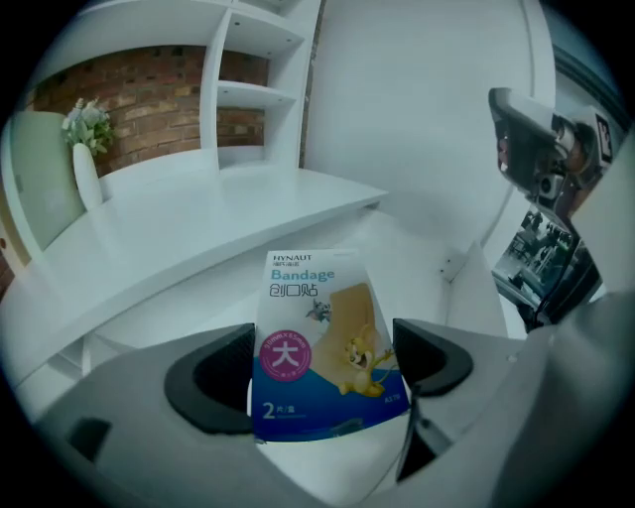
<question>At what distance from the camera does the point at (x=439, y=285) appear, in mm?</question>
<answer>About 285 millimetres from the camera.</answer>
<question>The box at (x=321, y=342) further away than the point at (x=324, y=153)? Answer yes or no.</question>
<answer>No</answer>
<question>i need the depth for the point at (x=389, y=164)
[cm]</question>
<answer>Approximately 57.1 centimetres.</answer>
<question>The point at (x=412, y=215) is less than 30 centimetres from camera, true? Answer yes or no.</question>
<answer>No</answer>
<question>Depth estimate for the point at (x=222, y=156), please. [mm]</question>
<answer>Close to 474 millimetres.</answer>
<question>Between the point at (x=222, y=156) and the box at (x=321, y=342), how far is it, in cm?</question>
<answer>I'd say 70.8 centimetres.</answer>
